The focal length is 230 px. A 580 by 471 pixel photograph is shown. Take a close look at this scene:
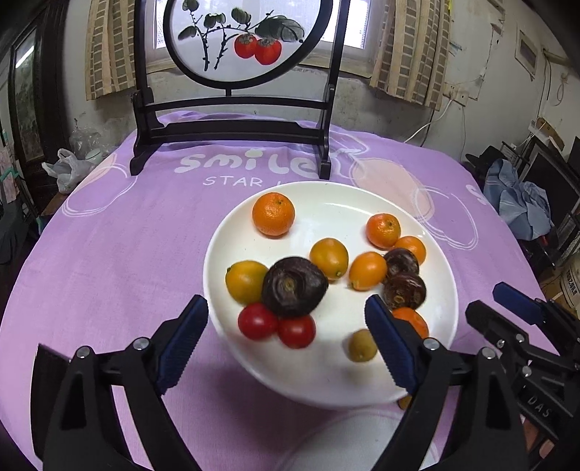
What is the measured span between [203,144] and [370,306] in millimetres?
412

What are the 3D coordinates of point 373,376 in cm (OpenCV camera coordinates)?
(7.0, 11.6, 15.0)

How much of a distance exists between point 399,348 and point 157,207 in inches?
11.98

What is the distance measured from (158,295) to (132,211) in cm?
14.4

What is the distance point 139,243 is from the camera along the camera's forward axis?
0.730 feet

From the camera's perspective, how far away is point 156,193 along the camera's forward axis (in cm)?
28.4

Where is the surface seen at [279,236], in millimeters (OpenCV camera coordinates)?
(-12, 1, 251)

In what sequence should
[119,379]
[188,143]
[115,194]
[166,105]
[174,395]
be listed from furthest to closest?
1. [188,143]
2. [166,105]
3. [115,194]
4. [174,395]
5. [119,379]

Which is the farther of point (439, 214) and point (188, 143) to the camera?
point (188, 143)

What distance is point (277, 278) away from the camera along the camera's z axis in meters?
0.15

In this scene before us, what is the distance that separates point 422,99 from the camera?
682 mm

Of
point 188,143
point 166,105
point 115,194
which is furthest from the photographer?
point 188,143

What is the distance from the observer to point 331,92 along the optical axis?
0.30 m

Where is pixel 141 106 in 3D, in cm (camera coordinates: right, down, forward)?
(-27.1, -24.0, 29.7)

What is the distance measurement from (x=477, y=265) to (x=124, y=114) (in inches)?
55.41

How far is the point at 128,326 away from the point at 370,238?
0.896 ft

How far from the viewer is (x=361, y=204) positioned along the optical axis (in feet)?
0.93

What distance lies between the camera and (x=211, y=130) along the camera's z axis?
363 mm

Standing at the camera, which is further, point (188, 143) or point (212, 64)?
point (188, 143)

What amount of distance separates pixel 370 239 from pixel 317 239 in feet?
0.21

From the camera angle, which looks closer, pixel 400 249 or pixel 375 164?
pixel 400 249

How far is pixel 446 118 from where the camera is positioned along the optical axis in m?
0.84

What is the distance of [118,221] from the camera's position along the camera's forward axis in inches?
9.45
